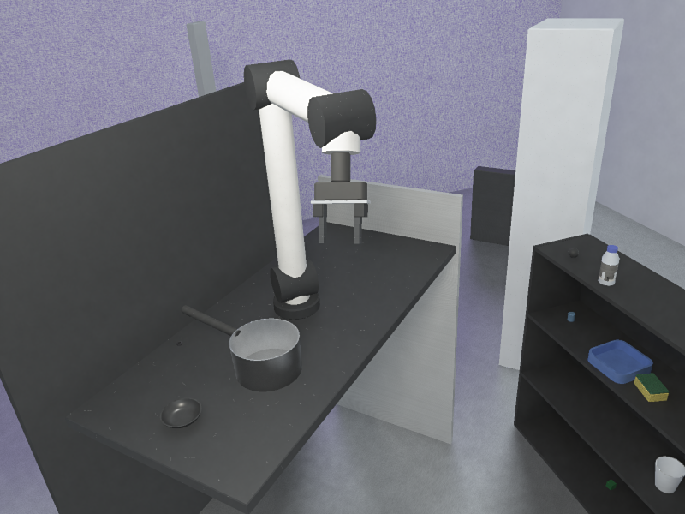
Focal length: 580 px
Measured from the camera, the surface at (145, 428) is 1.3m away.
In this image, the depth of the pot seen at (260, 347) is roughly 1.5m.
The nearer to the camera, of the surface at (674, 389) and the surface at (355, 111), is the surface at (355, 111).
